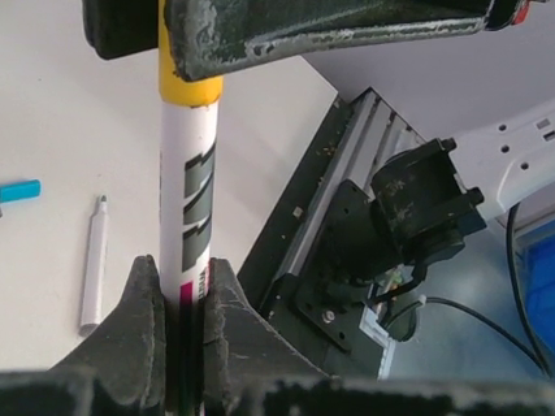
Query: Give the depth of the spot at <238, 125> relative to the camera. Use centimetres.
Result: roughly 57.3 centimetres
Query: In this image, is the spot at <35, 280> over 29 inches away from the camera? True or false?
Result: false
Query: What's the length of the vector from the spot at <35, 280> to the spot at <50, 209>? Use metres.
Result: roughly 0.056 metres
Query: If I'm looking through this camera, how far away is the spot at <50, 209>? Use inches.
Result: roughly 15.0 inches
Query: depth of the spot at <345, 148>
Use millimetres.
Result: roughly 668 millimetres
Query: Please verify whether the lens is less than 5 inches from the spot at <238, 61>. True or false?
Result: true
